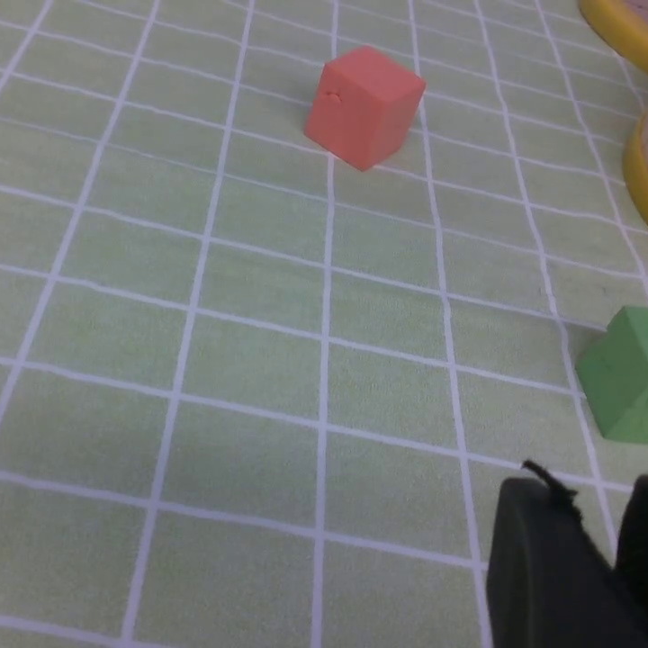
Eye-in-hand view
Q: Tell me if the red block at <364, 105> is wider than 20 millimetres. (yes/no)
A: yes
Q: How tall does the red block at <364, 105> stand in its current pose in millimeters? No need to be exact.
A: 37 millimetres
